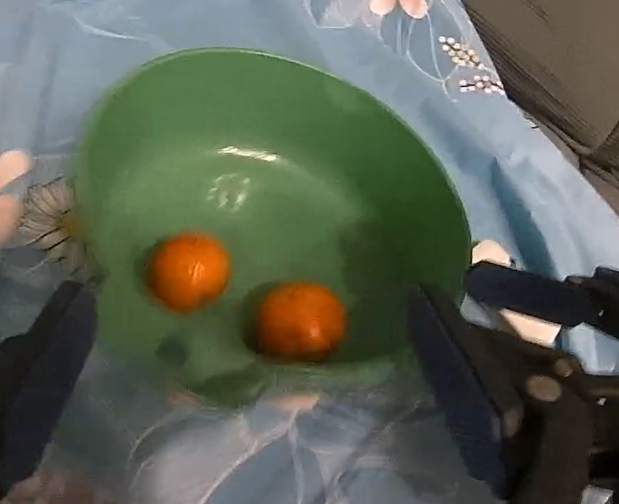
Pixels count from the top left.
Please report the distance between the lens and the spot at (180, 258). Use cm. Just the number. 23.4
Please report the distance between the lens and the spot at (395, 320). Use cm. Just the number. 26.4
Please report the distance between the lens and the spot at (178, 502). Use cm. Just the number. 19.6
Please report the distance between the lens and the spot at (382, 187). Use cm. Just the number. 31.5
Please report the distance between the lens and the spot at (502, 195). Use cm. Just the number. 41.7
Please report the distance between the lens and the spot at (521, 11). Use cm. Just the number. 56.6
